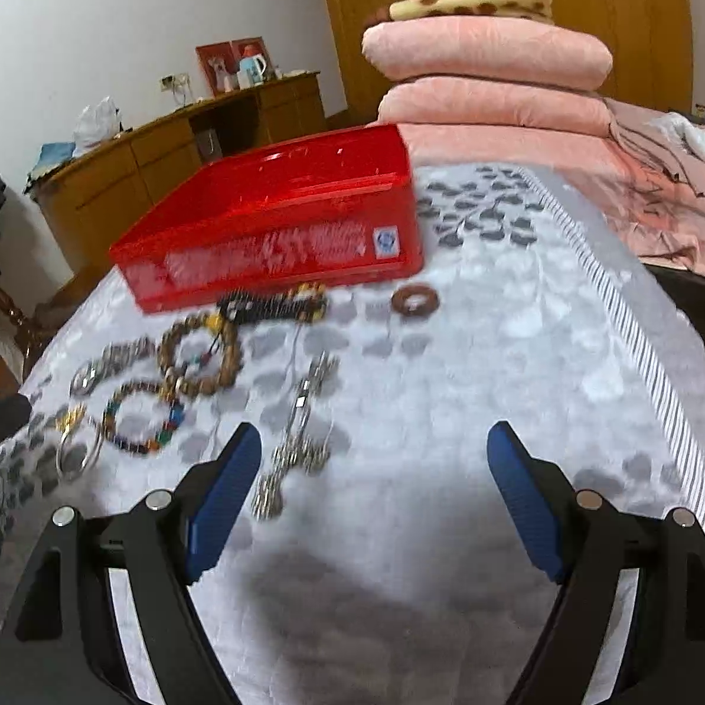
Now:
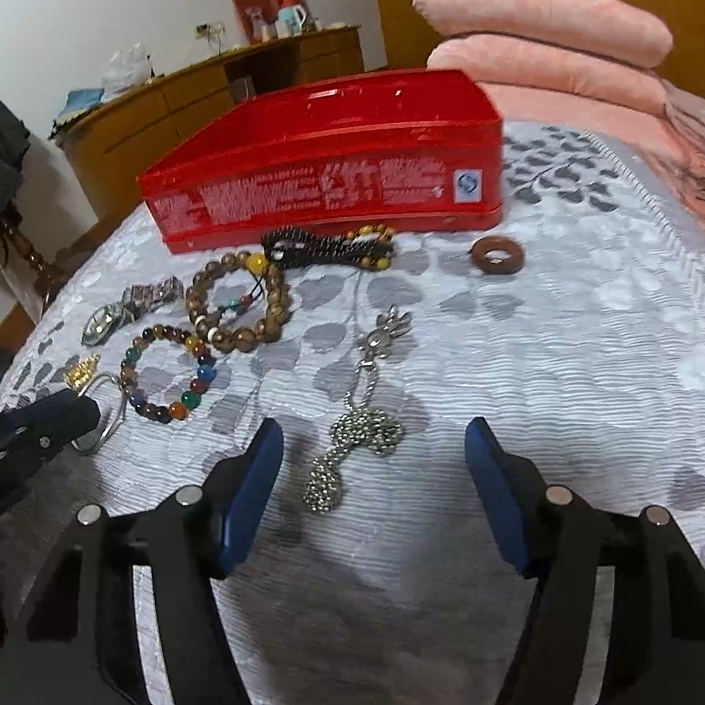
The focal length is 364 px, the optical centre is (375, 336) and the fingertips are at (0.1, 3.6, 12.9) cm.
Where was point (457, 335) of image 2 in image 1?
[376, 374]
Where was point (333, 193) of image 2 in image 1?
[274, 258]
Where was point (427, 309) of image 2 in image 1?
[352, 353]
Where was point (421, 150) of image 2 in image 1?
[344, 215]
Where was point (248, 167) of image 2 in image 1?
[203, 239]
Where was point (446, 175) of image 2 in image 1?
[367, 234]
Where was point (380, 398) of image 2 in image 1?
[311, 429]
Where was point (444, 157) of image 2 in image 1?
[363, 220]
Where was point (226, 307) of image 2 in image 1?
[190, 361]
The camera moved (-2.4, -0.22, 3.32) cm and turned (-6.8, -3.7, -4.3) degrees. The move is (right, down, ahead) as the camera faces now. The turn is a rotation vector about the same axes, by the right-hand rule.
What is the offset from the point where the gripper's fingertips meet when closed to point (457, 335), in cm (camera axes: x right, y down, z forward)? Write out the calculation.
In image 1: (376, 374)
Lens distortion: small
Without the rotation = (376, 374) rotated by (6.8, 3.7, 4.3) degrees = (398, 332)
Shift in x = 398 - 457 = -59 px
Pixels from centre = 398 - 375 = 23 px
Depth = (focal length * move right - pixels from centre * move ahead) / shift = (364 * (-2.4) - 23 * 3.32) / (-59) = (-873.6 - 76.36) / (-59) = -949.96 / (-59) = 16.1 cm
Right of the camera = (x - centre x) * depth / focal length = (457 - 375) * 16.1 / 364 = 3.6 cm
Down from the camera = (y - centre y) * depth / focal length = (335 - 336) * 16.1 / 364 = 0.0 cm
Offset = (right, down, depth) - fingertips = (3.6, 0.0, 16.1) - (0.1, 3.6, 12.9) = (3.5, -3.6, 3.2) cm
Would the fingertips close on that exact spot? no
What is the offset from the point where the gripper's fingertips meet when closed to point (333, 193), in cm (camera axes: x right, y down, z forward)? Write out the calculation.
In image 1: (274, 258)
Lens distortion: too large to triangulate
Depth ~ 19.8 cm
Right of the camera ~ -2.4 cm
Down from the camera ~ -8.3 cm
Offset = (right, down, depth) - fingertips = (-2.4, -8.3, 19.8) - (0.1, 3.6, 12.9) = (-2.5, -11.9, 6.9) cm
Would the fingertips close on that exact spot? no
